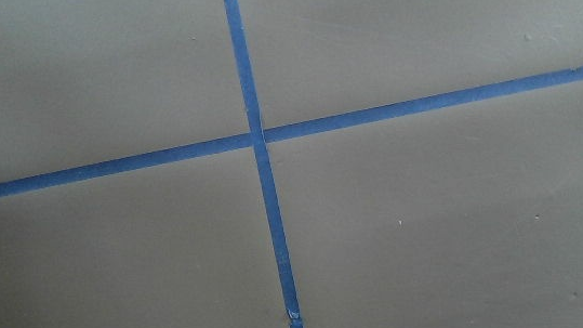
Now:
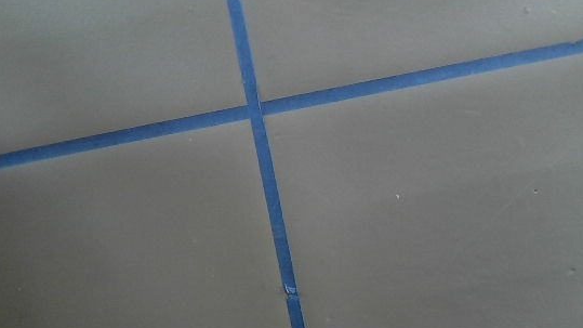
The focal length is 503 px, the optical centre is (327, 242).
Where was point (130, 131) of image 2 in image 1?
[135, 158]
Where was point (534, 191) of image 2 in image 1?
[536, 216]
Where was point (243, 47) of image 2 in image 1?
[247, 75]
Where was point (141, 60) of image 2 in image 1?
[145, 88]
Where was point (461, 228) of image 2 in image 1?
[463, 254]
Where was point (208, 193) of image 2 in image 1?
[212, 219]
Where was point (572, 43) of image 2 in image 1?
[573, 70]
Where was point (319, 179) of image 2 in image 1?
[322, 205]
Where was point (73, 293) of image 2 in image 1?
[78, 319]
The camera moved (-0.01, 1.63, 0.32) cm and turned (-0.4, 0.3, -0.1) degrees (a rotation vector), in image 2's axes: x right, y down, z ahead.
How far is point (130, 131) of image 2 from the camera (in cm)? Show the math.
In image 1: (135, 158)
Lens distortion: small
With the camera's turn undone = (135, 158) rotated by (0.4, -0.3, 0.1) degrees = (132, 154)
Parallax in y = 154 − 131 = 23 px
Pixels from centre = 154 − 242 = -88 px
Depth = (focal length × move down − pixels from centre × move ahead) ÷ parallax = (503 × 1.63 − (-88) × 0.32) ÷ 23 = (819.89 − (-28.16)) ÷ 23 = 848.05 ÷ 23 = 36.9 cm
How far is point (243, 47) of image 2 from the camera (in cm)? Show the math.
In image 1: (247, 75)
Lens distortion: small
With the camera's turn undone = (247, 75) rotated by (0.4, -0.3, 0.1) degrees = (244, 71)
Parallax in y = 71 − 47 = 24 px
Pixels from centre = 71 − 242 = -171 px
Depth = (focal length × move down − pixels from centre × move ahead) ÷ parallax = (503 × 1.63 − (-171) × 0.32) ÷ 24 = (819.89 − (-54.72)) ÷ 24 = 874.61 ÷ 24 = 36.4 cm
